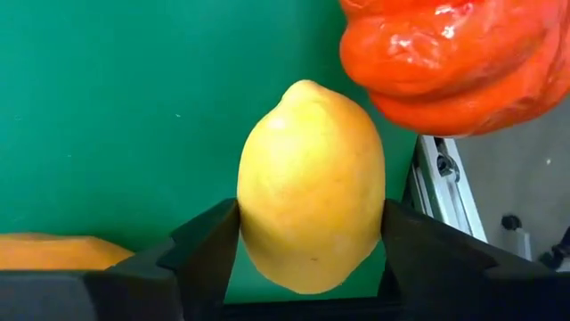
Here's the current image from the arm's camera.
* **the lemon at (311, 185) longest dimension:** 7.3 cm
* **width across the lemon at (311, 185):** 5.0 cm
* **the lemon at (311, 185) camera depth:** 8.6 cm
